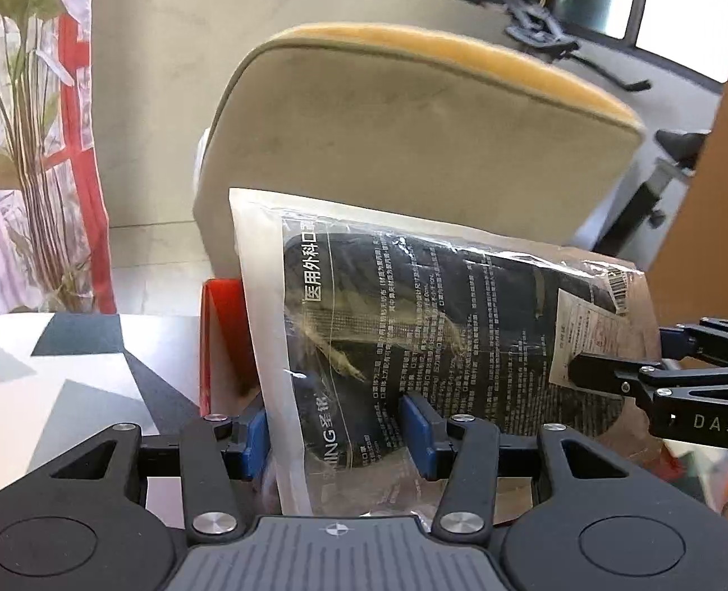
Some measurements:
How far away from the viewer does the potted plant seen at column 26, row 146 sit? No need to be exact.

38 cm

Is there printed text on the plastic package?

Yes, the package has printed text on it.

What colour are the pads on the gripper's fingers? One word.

Blue

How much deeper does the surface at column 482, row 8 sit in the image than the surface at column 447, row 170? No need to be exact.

104 cm

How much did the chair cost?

Can't tell from the photo.

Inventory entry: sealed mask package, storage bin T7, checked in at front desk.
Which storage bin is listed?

The listed storage bin is T7.

